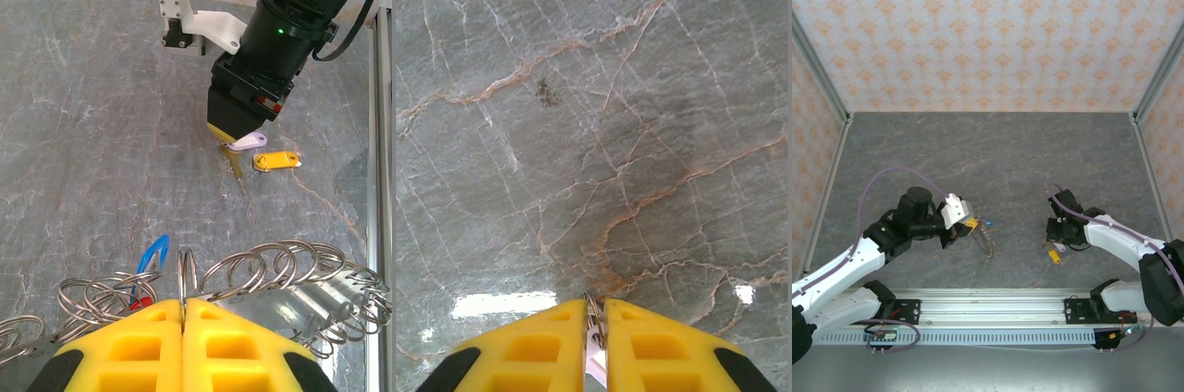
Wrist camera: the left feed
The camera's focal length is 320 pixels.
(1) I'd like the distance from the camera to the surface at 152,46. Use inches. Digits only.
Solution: 19
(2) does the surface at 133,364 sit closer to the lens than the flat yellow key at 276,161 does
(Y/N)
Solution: Y
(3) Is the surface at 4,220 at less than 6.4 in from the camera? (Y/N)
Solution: N
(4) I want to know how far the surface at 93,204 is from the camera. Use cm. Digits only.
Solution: 31
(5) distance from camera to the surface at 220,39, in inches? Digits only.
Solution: 10
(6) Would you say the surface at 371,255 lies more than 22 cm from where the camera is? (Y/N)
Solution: Y
